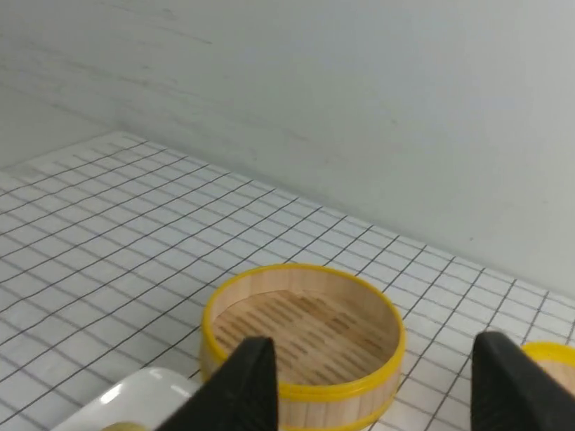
- distance camera the point at (137,17)
In mm, please.
- 1173 mm
- How much farther from the camera is the point at (76,28) than the point at (243,233)? In mm, please.
- 280 mm
- Find the distance between the point at (132,408) and the point at (243,233). In mm, please.
- 392 mm
- Check whether the point at (1,104) lies at a greater depth than the point at (36,368).
- yes
- distance from the point at (1,104) to the point at (467,406)? In mm, please.
- 1168 mm
